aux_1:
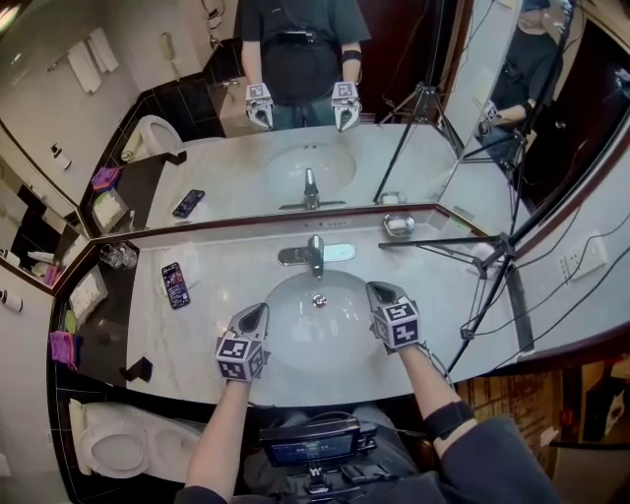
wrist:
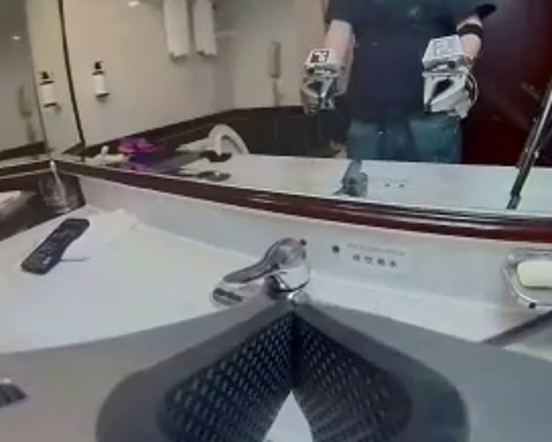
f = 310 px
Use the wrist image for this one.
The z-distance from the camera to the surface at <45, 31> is 102.7 centimeters.
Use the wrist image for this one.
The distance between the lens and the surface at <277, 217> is 47.1 centimeters.
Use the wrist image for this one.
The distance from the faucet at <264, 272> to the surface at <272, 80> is 183.1 centimeters.
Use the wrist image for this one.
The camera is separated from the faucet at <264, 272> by 34.7 centimeters.
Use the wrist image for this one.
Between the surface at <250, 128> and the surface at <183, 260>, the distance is 171.7 centimeters.
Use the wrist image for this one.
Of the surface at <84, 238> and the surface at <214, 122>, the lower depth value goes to the surface at <84, 238>.
